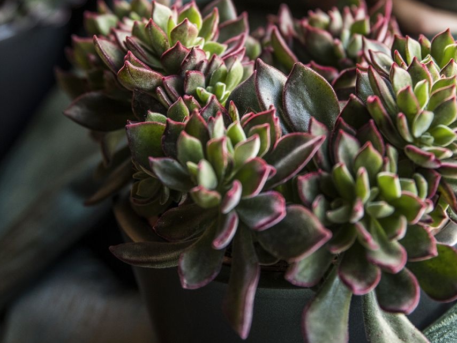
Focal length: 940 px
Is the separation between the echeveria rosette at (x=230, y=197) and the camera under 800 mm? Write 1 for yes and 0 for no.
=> 1
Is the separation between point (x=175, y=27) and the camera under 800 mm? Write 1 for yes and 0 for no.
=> 1
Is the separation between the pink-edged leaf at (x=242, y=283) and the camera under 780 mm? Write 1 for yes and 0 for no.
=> 1
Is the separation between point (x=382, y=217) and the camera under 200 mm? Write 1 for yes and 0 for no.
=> 0
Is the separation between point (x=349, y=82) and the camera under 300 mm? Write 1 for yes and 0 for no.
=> 0
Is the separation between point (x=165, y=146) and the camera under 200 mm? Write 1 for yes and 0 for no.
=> 0
